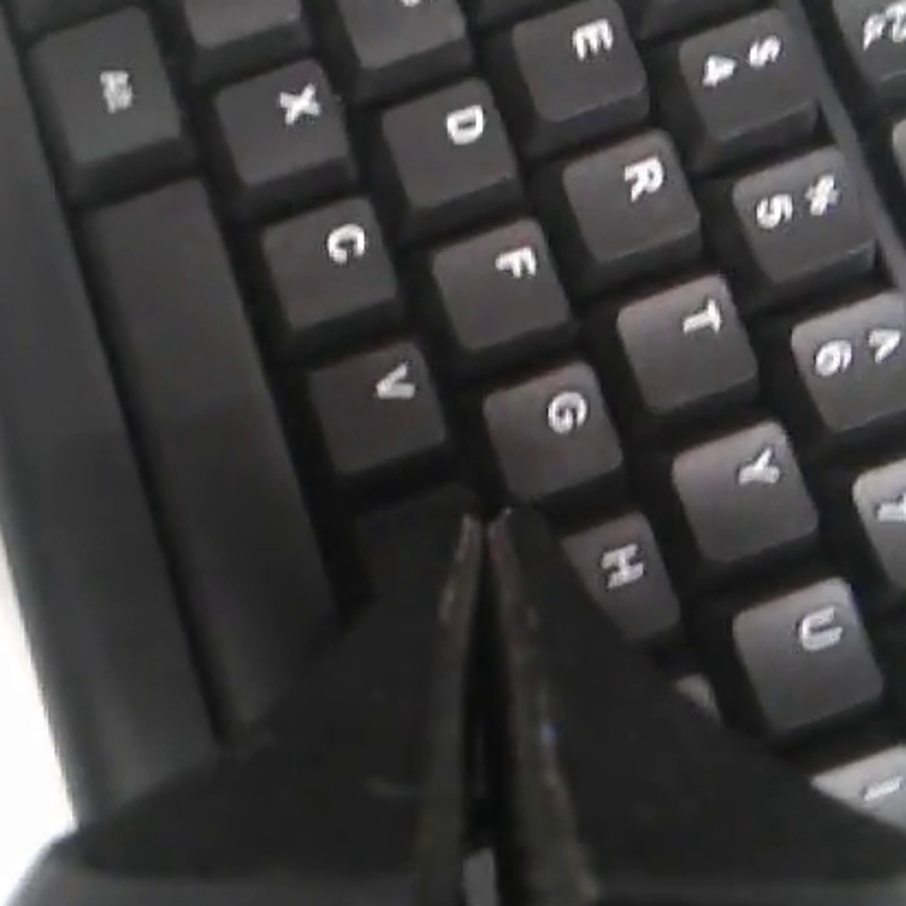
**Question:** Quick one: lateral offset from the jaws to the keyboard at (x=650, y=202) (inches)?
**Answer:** Should be 0.8 in right.

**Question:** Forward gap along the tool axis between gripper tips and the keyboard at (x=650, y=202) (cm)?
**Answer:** Around 3.1 cm to go.

